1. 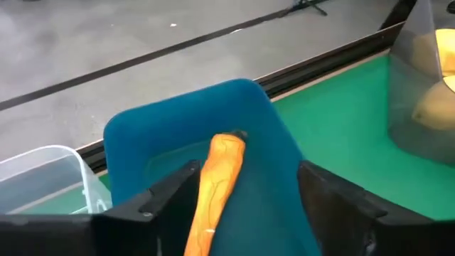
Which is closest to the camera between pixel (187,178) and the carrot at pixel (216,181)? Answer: pixel (187,178)
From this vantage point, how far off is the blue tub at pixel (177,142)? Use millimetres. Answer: around 241mm
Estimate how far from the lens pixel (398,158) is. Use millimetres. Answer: around 240mm
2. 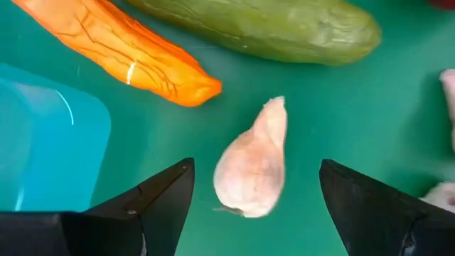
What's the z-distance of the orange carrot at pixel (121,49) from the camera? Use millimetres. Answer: around 136mm
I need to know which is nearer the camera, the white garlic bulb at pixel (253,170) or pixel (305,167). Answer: the white garlic bulb at pixel (253,170)
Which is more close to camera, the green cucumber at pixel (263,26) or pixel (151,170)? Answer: the green cucumber at pixel (263,26)
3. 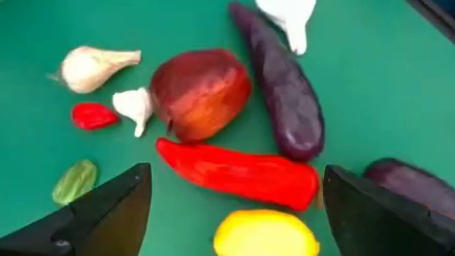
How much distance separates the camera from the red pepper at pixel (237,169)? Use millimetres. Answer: around 247mm
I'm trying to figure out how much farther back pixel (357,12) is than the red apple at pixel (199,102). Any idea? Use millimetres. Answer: around 77mm
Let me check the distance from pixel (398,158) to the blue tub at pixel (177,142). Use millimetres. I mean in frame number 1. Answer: around 232mm
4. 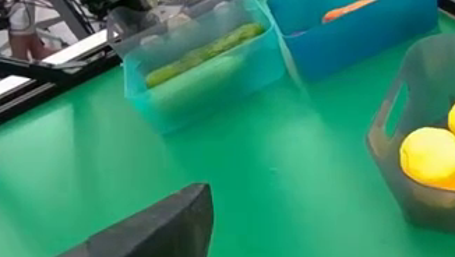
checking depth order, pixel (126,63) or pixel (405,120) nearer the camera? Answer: pixel (405,120)
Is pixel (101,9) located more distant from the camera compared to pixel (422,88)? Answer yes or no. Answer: yes
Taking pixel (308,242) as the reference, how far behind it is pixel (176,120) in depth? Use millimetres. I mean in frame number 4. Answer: around 199mm
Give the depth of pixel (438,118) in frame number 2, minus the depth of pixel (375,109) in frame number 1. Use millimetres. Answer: -127mm
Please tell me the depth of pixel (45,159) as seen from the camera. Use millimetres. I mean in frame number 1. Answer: around 199mm
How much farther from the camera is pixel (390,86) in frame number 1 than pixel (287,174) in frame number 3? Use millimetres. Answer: 45mm
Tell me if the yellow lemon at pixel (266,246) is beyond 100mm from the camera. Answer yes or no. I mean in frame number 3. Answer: yes
